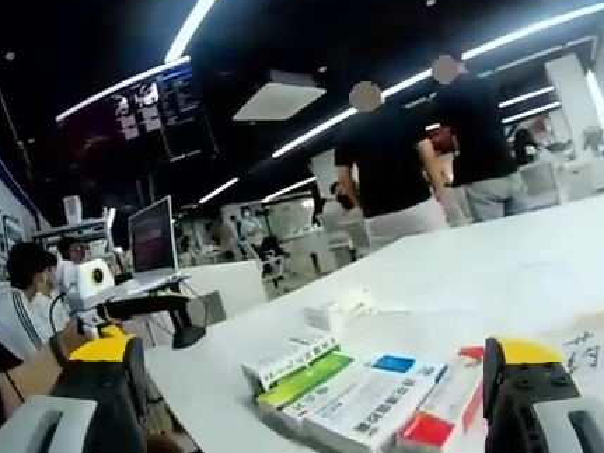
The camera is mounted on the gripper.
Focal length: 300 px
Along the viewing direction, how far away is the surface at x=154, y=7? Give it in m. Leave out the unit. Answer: 1.623
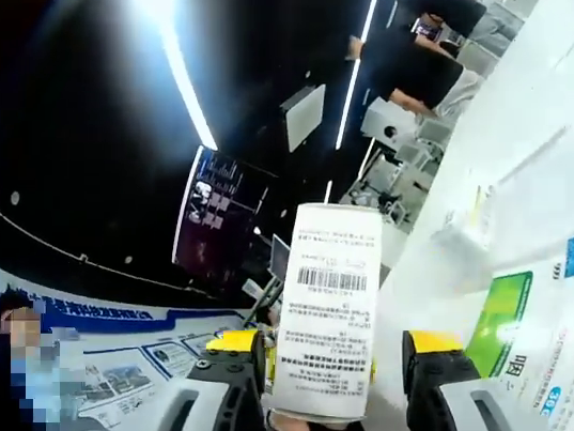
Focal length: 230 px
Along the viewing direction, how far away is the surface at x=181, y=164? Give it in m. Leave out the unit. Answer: 2.314
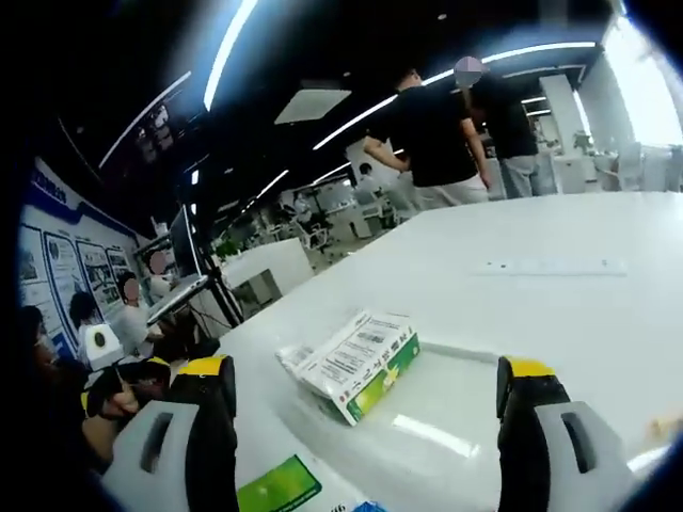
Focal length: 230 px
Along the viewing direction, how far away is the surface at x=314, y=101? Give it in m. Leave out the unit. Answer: 2.655
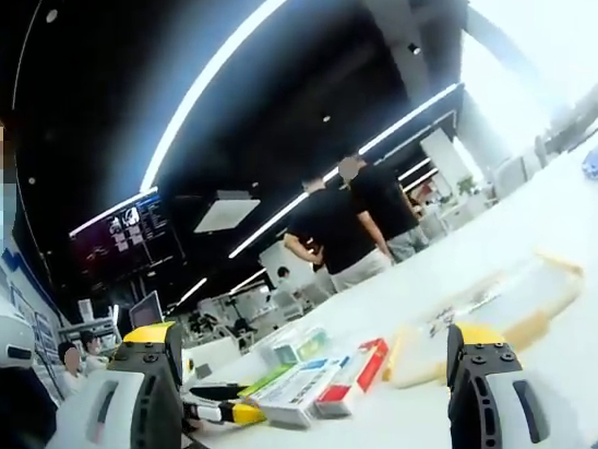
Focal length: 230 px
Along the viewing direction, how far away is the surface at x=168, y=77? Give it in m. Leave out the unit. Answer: 1.466
